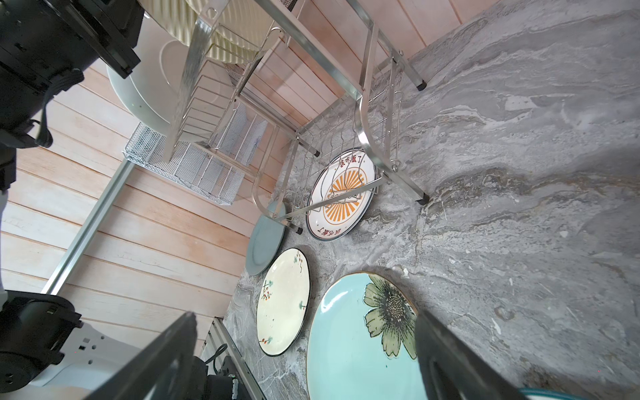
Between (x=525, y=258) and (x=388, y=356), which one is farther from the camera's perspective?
(x=388, y=356)

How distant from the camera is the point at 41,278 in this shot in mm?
581

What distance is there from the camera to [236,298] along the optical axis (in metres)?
0.730

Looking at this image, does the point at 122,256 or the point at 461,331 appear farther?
the point at 122,256

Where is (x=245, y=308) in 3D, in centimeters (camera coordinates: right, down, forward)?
(-17.9, 30.0, 64.8)

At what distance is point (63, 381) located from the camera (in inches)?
11.40

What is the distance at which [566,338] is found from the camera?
0.180 meters

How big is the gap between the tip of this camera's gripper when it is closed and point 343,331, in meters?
0.291

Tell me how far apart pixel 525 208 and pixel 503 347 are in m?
0.131

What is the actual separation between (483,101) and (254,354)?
2.055ft

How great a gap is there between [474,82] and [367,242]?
28.9 cm

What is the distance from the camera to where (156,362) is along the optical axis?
62 mm

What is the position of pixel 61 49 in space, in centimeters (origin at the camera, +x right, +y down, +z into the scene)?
(-21.2, -12.0, 19.3)

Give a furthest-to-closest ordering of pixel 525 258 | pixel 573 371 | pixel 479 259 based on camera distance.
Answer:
pixel 479 259, pixel 525 258, pixel 573 371

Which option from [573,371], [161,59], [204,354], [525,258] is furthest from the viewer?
[204,354]

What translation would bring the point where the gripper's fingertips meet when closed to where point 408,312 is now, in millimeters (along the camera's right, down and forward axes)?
(122, 79, 173)

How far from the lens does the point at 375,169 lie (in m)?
0.438

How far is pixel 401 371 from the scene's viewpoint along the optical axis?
25.8 centimetres

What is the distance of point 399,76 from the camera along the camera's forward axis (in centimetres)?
51.3

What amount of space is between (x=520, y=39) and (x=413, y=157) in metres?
0.199

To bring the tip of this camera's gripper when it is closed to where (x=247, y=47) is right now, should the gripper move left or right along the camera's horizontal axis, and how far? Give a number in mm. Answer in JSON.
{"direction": "left", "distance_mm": 69}

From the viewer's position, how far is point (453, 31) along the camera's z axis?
0.431 metres

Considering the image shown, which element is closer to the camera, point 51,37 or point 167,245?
point 51,37

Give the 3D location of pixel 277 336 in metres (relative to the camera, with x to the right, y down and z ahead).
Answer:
(-0.061, 0.269, 0.463)

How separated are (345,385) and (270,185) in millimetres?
690

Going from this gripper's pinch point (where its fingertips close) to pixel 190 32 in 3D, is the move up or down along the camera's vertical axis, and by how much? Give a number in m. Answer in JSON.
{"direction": "up", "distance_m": 0.216}

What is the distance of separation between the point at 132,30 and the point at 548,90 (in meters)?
0.461
